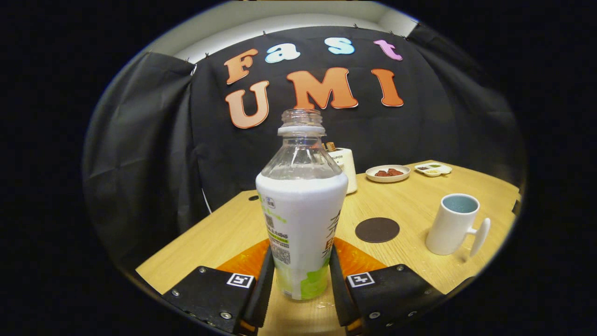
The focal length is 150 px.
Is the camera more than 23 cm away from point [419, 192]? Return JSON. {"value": true}
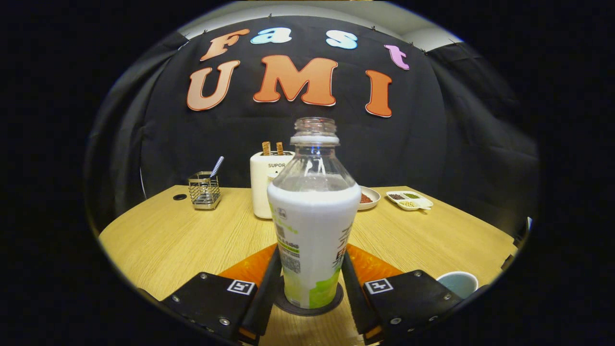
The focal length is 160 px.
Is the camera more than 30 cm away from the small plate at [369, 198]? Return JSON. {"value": true}
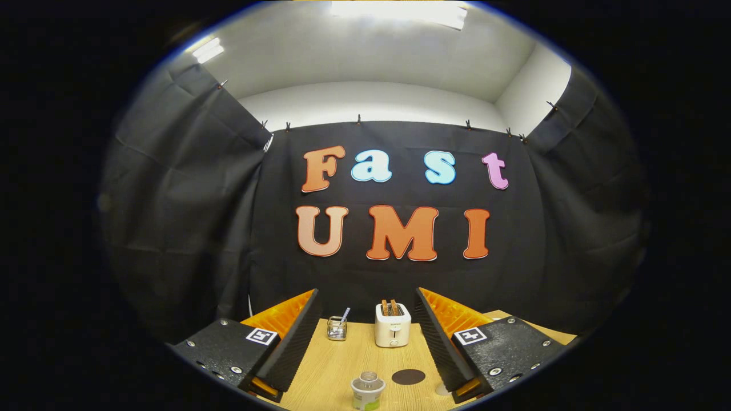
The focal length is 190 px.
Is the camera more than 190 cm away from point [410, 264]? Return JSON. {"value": false}
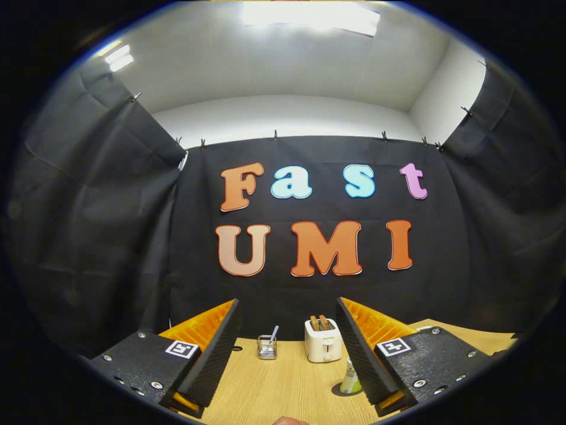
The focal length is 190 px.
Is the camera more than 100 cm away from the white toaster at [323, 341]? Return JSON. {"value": false}
